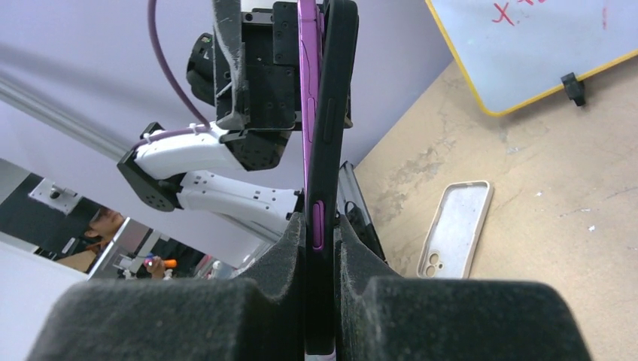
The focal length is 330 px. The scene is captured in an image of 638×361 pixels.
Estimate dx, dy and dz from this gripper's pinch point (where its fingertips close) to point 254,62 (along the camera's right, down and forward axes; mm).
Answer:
(-54, -113, 106)

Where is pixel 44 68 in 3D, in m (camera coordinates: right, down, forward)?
(-0.588, -0.247, 0.677)

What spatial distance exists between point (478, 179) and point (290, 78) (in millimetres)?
331

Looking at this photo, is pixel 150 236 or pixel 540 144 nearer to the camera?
pixel 540 144

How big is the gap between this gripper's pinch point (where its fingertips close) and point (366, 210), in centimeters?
51.6

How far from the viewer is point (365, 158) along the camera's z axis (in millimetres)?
784

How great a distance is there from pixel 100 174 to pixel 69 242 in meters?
0.297

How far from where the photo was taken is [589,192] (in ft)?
1.089

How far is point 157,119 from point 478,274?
2.360ft

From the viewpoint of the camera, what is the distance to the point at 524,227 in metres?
0.371

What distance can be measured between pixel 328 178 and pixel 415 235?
42.3cm

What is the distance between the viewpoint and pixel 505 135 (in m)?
0.464

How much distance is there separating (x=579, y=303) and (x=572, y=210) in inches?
3.80

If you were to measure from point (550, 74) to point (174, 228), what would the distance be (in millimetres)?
1051

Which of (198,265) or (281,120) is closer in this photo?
(281,120)

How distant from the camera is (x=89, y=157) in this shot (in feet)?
3.031

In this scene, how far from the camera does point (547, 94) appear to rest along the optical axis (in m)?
0.413

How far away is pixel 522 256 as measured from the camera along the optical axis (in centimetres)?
35.5

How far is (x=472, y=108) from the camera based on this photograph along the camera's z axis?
55.8cm

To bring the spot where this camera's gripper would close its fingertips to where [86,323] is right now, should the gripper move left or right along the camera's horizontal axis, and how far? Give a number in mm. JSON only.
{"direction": "left", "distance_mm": 22}

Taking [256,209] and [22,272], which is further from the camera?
[22,272]

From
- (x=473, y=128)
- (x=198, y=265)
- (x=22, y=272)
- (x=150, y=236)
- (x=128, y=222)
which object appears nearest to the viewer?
(x=473, y=128)

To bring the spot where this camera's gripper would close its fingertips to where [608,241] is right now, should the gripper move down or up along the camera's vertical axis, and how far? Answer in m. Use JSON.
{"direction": "down", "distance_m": 0.036}

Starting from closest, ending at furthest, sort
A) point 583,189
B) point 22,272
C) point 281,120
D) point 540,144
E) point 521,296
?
point 521,296, point 281,120, point 583,189, point 540,144, point 22,272

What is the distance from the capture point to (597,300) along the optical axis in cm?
28.2

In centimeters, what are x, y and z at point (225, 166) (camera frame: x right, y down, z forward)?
(-13.4, -2.6, 43.8)

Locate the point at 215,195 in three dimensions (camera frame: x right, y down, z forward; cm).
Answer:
(-17.8, 1.5, 52.9)
